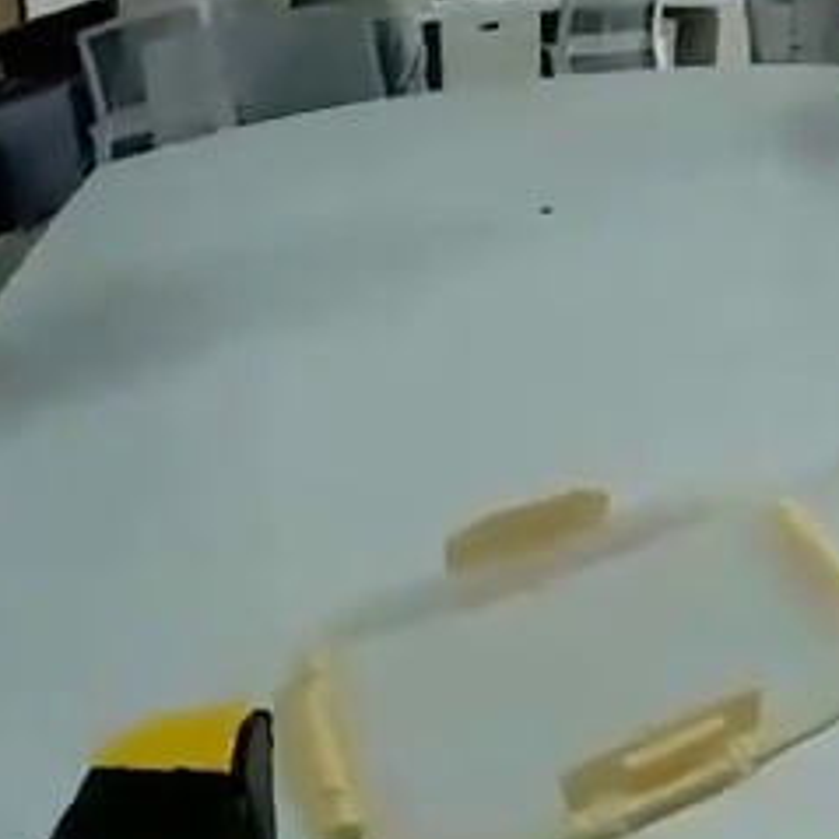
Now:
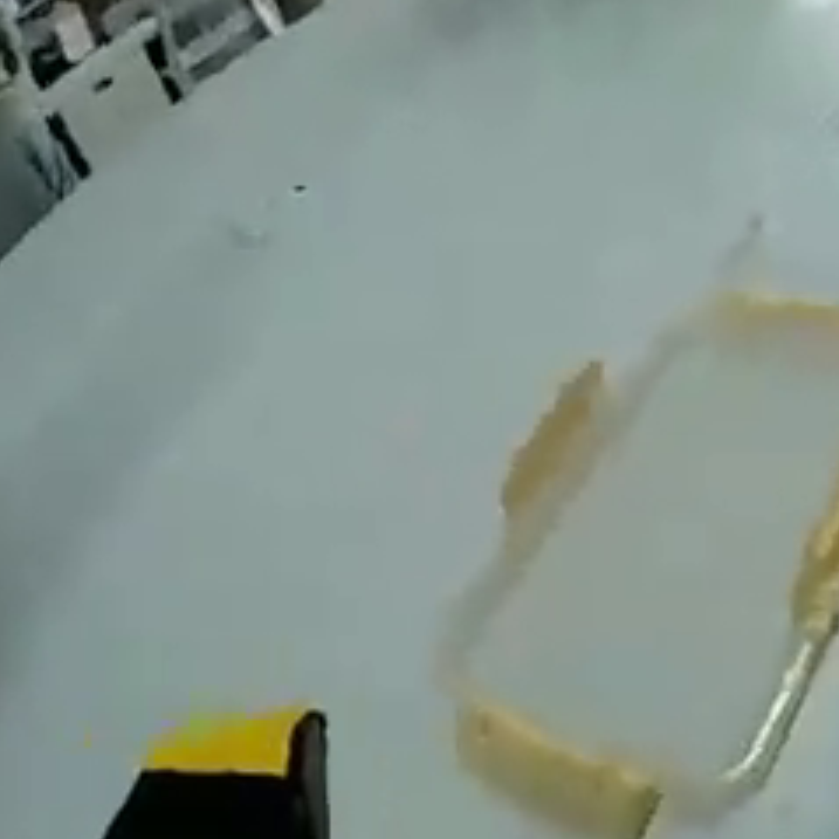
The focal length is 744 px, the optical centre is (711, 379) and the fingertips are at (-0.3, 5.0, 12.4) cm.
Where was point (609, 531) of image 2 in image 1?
[516, 630]
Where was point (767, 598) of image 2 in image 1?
[549, 766]
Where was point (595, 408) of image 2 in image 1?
[589, 527]
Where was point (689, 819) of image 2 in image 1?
out of view
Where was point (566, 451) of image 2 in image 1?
[540, 547]
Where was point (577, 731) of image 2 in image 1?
[364, 756]
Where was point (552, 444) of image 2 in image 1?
[529, 532]
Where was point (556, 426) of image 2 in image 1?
[541, 518]
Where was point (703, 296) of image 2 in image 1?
[763, 491]
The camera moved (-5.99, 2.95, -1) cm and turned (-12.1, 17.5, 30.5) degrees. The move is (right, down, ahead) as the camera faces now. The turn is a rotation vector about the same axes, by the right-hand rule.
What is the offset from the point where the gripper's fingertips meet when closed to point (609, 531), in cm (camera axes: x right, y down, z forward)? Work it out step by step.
In image 1: (516, 630)
Lens distortion: noticeable, but triangulation still works here
With the camera's turn undone = (516, 630) rotated by (12.1, -17.5, -30.5) degrees = (406, 613)
Disparity in x = 406 − 609 = -203 px
Pixels from centre = 406 − 711 = -305 px
Depth = (focal length × move right − pixels from centre × move ahead) ÷ disparity = (744 × (-5.99) − (-305) × (-1)) ÷ (-203) = (-4456.56 − 305) ÷ (-203) = -4761.56 ÷ (-203) = 23.5 cm
Right of the camera ≈ -3.3 cm
Down from the camera ≈ 4.9 cm
From the fingertips = (right, down, depth) − fingertips = (-3.3, 4.9, 23.5) − (-0.3, 5.0, 12.4) = (-3.0, -0.1, 11.1) cm
Would closing now pinch that exact spot? no
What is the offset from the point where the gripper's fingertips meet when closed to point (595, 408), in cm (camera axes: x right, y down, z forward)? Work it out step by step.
In image 1: (589, 527)
Lens distortion: small
With the camera's turn undone = (589, 527) rotated by (12.1, -17.5, -30.5) degrees = (413, 485)
Disparity in x = 413 − 595 = -182 px
Pixels from centre = 413 − 711 = -298 px
Depth = (focal length × move right − pixels from centre × move ahead) ÷ disparity = (744 × (-5.99) − (-298) × (-1)) ÷ (-182) = (-4456.56 − 298) ÷ (-182) = -4754.56 ÷ (-182) = 26.1 cm
Right of the camera = (x − centre x) × depth ÷ focal length = (595 − 711) × 26.1 ÷ 744 = -4.1 cm
Down from the camera = (y − centre y) × depth ÷ focal length = (408 − 379) × 26.1 ÷ 744 = 1.0 cm
From the fingertips = (right, down, depth) − fingertips = (-4.1, 1.0, 26.1) − (-0.3, 5.0, 12.4) = (-3.8, -4.0, 13.7) cm
Would closing now pinch that exact spot? no
